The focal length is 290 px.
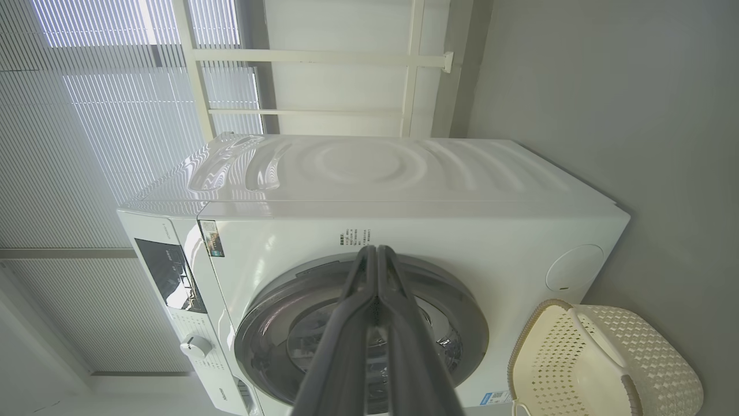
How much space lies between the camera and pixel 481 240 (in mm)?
452

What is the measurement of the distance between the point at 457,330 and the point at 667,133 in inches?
17.87

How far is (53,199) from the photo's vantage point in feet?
4.70

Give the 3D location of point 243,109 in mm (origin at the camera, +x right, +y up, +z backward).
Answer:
(-529, 527, -1227)

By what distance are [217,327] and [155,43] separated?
1299mm

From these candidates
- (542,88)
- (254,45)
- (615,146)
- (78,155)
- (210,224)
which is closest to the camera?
(210,224)

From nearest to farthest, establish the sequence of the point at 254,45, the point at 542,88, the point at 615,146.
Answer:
the point at 615,146, the point at 542,88, the point at 254,45

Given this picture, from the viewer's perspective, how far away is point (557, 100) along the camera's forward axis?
64.7cm

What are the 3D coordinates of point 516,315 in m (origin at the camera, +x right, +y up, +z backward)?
(0.298, -0.168, -0.550)

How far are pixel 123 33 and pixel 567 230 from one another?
1706mm

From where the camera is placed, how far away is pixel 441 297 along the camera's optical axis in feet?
1.50

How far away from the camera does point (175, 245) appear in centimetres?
43.4

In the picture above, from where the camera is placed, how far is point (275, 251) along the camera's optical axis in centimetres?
44.4

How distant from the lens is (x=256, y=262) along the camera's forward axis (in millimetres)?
450

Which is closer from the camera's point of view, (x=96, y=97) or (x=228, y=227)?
(x=228, y=227)

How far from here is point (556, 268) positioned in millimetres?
491

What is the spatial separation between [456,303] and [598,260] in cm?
27.4

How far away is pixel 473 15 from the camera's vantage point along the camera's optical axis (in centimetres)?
93.2

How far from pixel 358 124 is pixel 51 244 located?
1827mm

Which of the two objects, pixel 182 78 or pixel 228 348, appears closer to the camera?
pixel 228 348

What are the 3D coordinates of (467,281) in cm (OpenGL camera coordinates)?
(18.1, -9.0, -49.6)

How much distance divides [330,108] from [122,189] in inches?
45.79

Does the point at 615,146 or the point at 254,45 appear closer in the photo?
the point at 615,146
